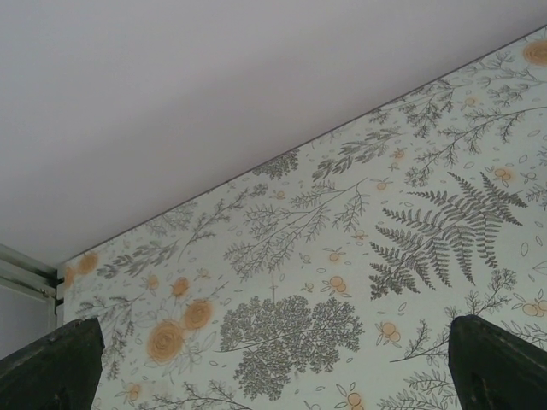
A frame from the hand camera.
Point (x=256, y=243) has a depth from the camera of 38.7 cm.
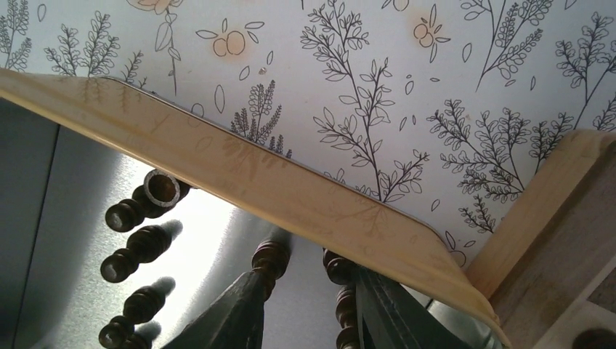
Point (x=297, y=278) has a depth from the camera of 14.3 cm.
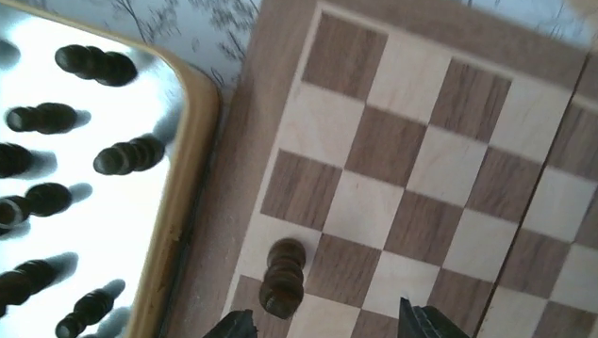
Point (x=500, y=59) has a depth from the camera of 17.5 cm.
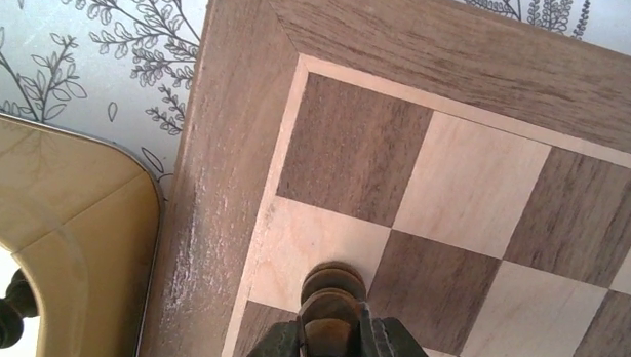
Point (x=386, y=22) has a depth from the camera of 9.7 cm.
